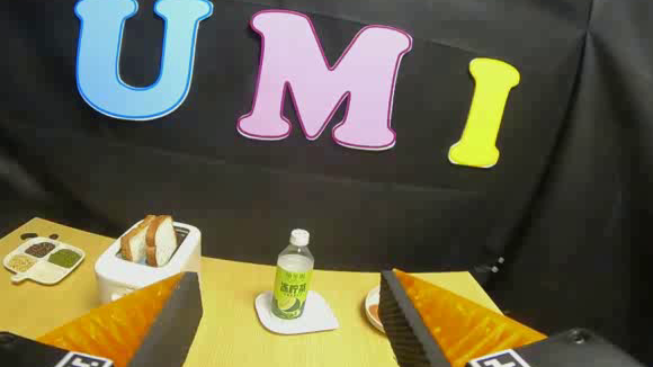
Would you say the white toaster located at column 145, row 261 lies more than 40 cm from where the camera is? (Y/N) Y
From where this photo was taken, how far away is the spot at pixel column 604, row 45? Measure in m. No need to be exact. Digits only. 0.79
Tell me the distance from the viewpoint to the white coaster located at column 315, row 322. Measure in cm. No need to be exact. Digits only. 63
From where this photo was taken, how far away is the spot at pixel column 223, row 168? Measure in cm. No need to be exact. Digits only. 83
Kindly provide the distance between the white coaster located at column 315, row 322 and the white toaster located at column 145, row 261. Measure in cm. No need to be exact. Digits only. 32
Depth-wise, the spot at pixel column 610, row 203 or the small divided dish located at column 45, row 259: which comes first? small divided dish located at column 45, row 259
